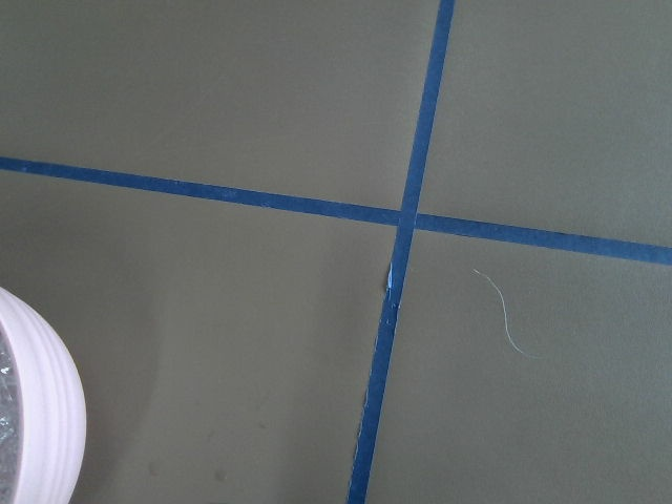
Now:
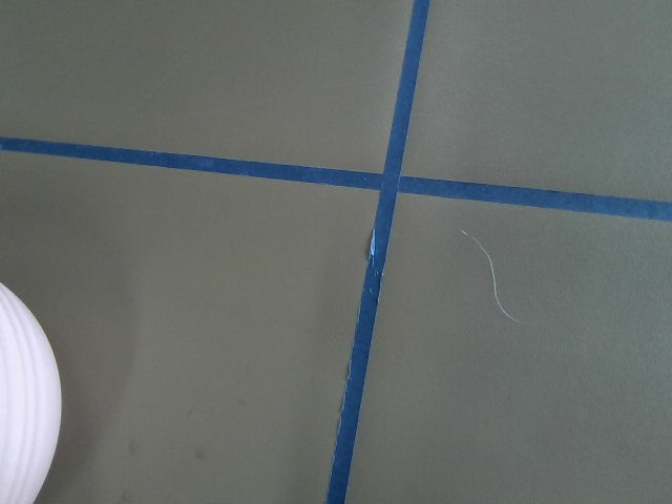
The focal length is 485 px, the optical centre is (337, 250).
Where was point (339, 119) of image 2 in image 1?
[359, 156]
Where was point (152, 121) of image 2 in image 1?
[177, 151]
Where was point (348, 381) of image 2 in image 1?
[365, 409]
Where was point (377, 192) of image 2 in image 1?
[395, 228]
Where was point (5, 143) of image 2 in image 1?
[30, 166]
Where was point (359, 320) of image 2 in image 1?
[376, 350]
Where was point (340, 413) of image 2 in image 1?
[357, 439]
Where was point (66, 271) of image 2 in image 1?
[90, 294]
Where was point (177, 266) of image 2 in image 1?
[200, 292]
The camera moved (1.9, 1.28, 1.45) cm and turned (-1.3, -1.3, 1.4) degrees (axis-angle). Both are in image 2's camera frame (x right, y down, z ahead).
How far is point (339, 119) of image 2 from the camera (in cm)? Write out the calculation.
Match in image 1: (359, 156)
Lens distortion: small
Without the rotation = (359, 156) rotated by (1.3, 1.3, -1.4) degrees = (368, 144)
Shift in x = 368 − 339 = 29 px
Pixels from centre = 368 − 337 = 31 px
Depth = (focal length × move right − pixels from centre × move ahead) / shift = (485 × 1.9 − 31 × 1.45) / 29 = (921.5 − 44.95) / 29 = 876.55 / 29 = 30.2 cm
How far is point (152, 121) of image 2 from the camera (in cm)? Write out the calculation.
Match in image 1: (177, 151)
Lens distortion: small
Without the rotation = (177, 151) rotated by (1.3, 1.3, -1.4) degrees = (186, 144)
Shift in x = 186 − 152 = 34 px
Pixels from centre = 186 − 337 = -151 px
Depth = (focal length × move right − pixels from centre × move ahead) / shift = (485 × 1.9 − (-151) × 1.45) / 34 = (921.5 − (-218.95)) / 34 = 1140.45 / 34 = 33.5 cm
